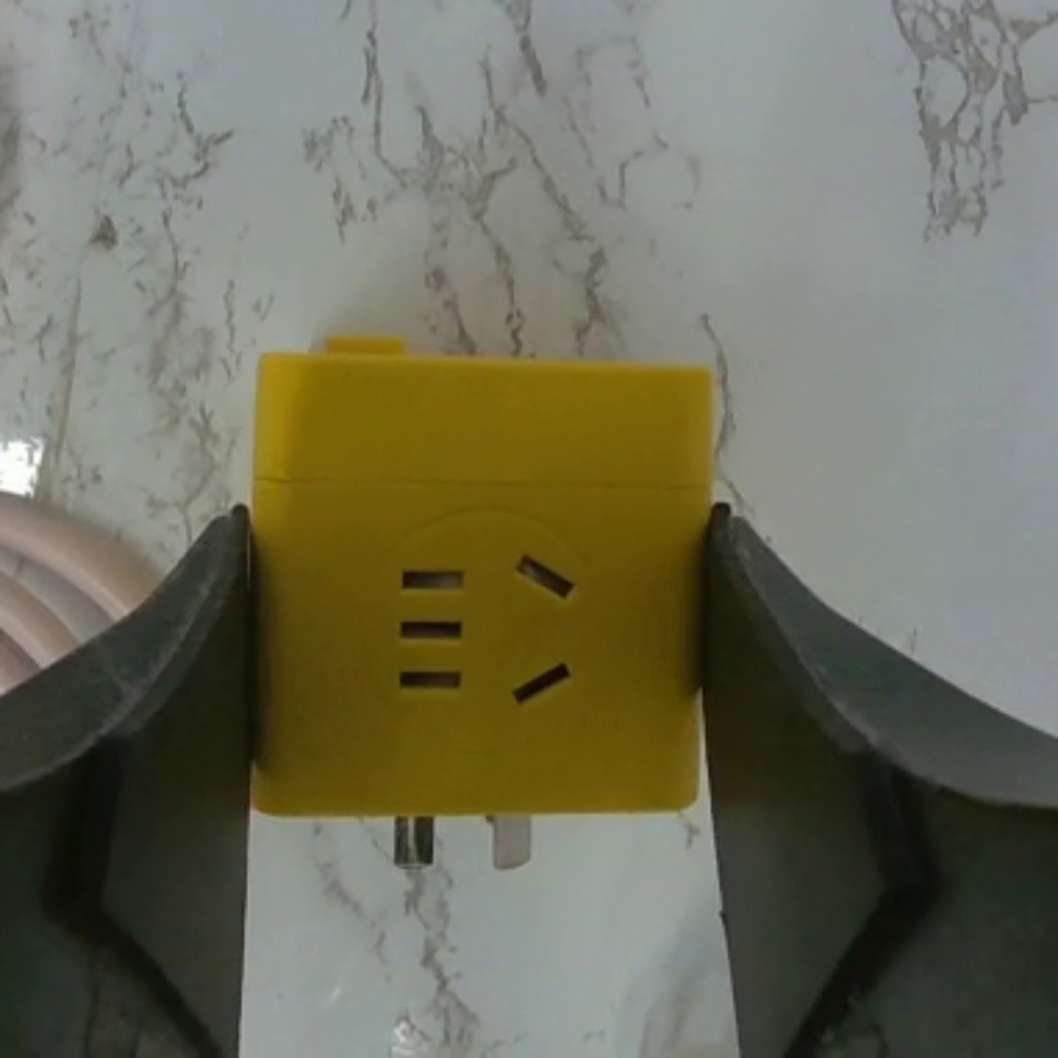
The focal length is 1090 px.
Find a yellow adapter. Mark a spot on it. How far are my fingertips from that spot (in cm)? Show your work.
Where the fingertips would meet: pixel (491, 546), depth ≈ 14.9 cm
Yellow adapter: pixel (476, 529), depth ≈ 13.4 cm
Forward = object depth - fingertip depth = 13.4 - 14.9 = -1.5 cm
Right of the fingertips ≈ -0.2 cm
Down from the fingertips ≈ -0.4 cm
Straight-line distance = √(forward² + right² + down²) = √((-1.5)² + (-0.2)² + (-0.4)²) = 1.6 cm
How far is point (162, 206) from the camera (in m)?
0.188
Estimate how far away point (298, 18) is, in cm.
19.0
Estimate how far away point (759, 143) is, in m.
0.199
